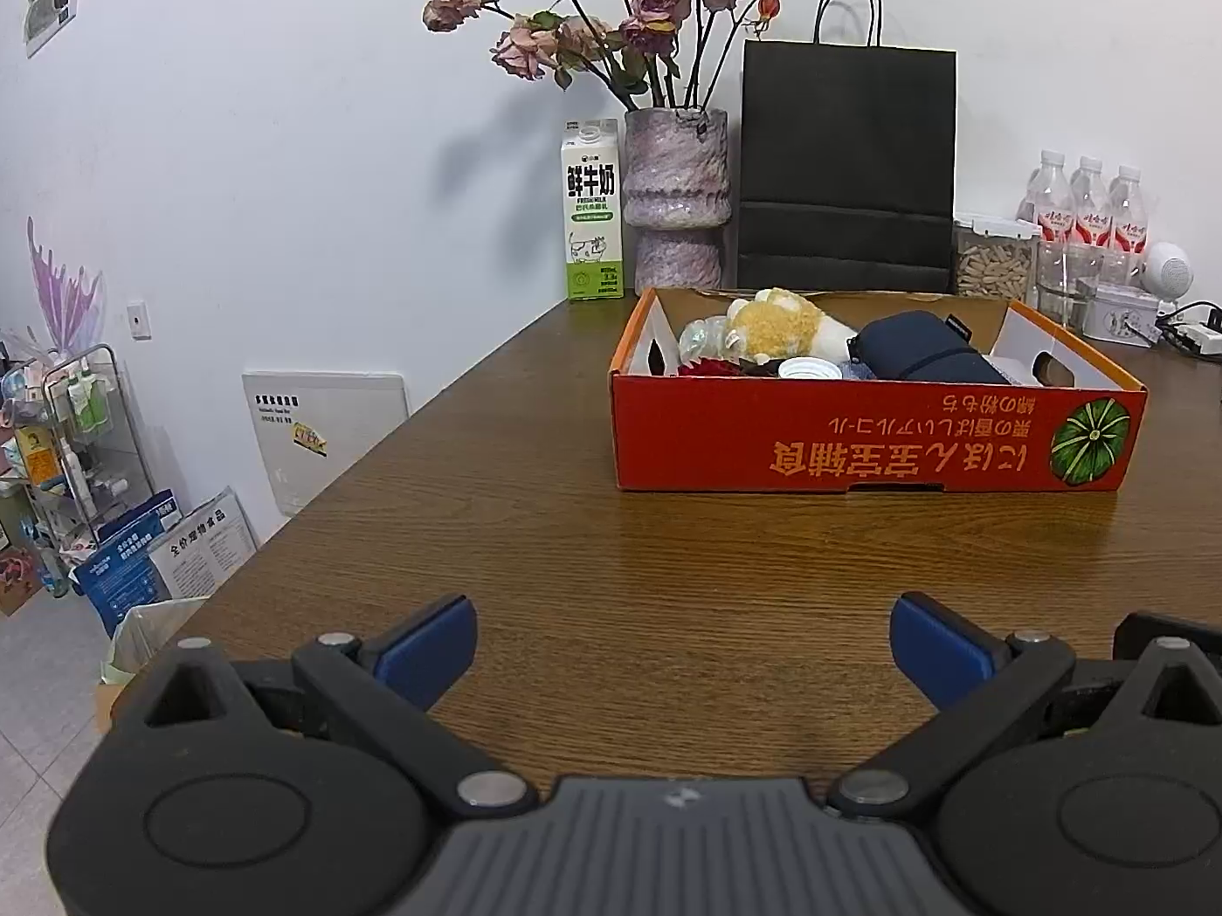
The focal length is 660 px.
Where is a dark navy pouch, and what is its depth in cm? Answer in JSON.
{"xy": [922, 356], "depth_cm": 40.3}
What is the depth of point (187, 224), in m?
1.007
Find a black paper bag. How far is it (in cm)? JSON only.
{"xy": [848, 168], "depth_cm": 70.1}
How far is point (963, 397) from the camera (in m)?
0.337
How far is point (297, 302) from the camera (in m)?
1.036
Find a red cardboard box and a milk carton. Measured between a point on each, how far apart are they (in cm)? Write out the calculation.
Red cardboard box: pixel (874, 444), depth ≈ 35.4 cm
Milk carton: pixel (592, 212), depth ≈ 78.9 cm
Difference across the image ≈ 36.4 cm
Depth difference = 78.9 − 35.4 = 43.5 cm
Straight-line distance = √(difference across the image² + depth difference²) = √(36.4² + 43.5²) = 56.7 cm
